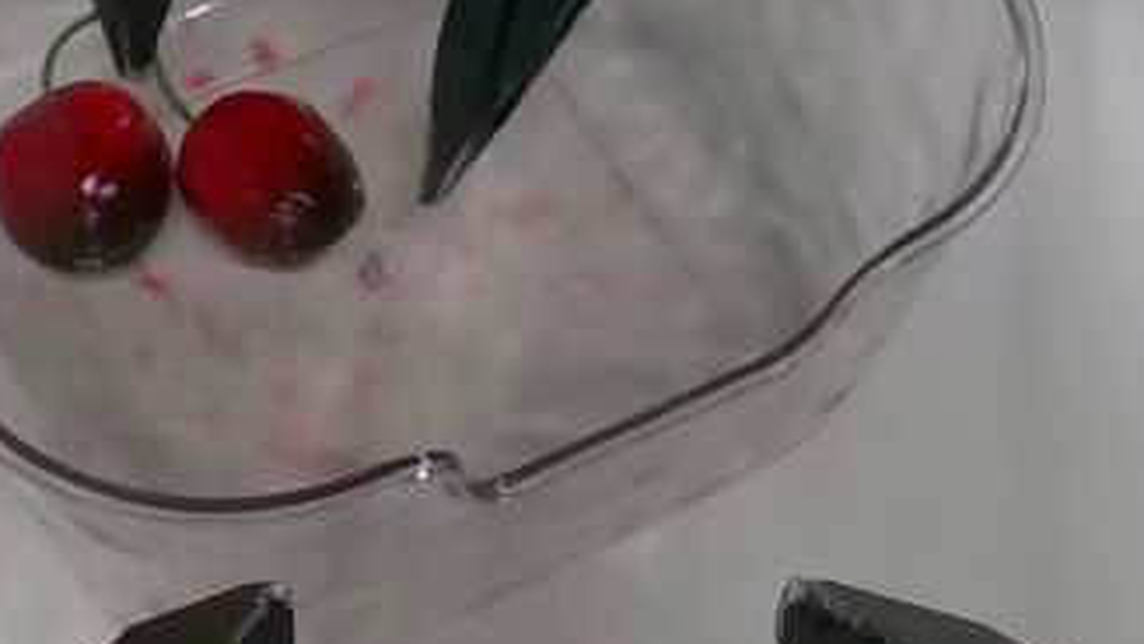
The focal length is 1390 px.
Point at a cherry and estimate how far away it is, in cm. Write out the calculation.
Position in the image: (78, 159)
Opposite edges: (80, 82), (80, 271)
Apparent size = 271 − 82 = 189 px
Physical size ≈ 3.3 cm
Distance = focal length × physical size / apparent size = 1390 × 3.3 / 189 = 24.3 cm
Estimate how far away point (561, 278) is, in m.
0.26
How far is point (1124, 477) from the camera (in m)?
0.24
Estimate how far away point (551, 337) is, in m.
0.25
